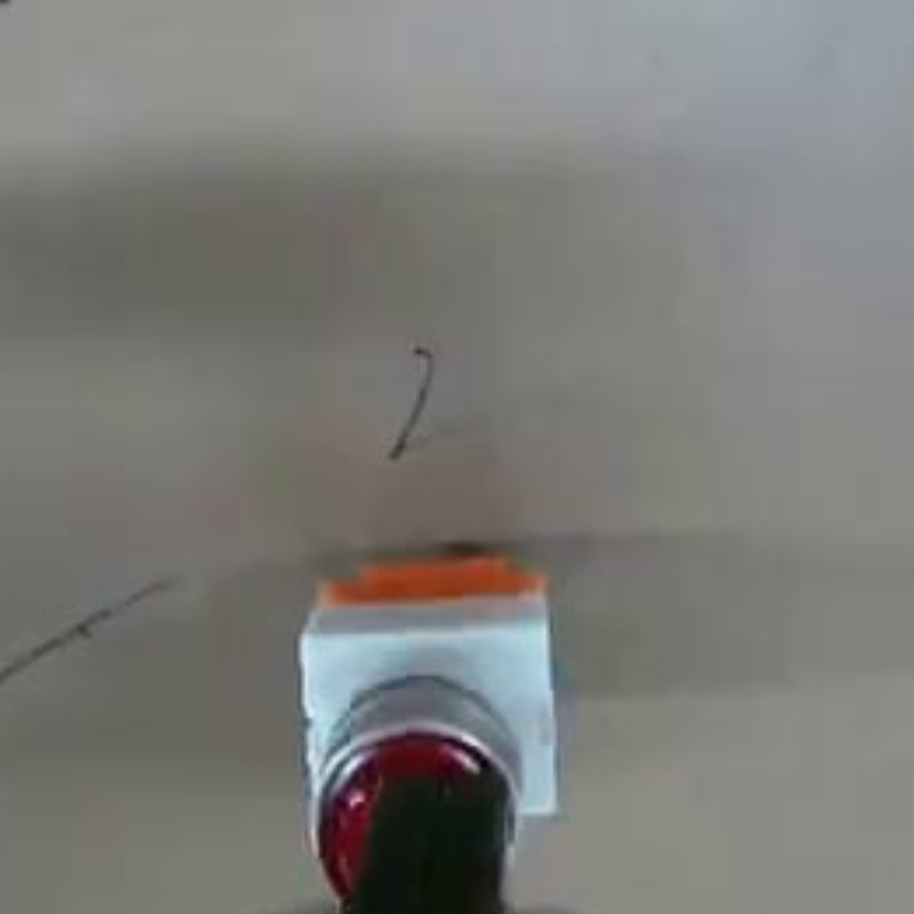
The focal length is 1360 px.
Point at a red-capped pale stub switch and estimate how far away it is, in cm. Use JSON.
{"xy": [428, 649], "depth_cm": 19.7}
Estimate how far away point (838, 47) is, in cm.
22.7
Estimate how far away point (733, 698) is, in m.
0.248
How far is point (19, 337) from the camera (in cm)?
23.5
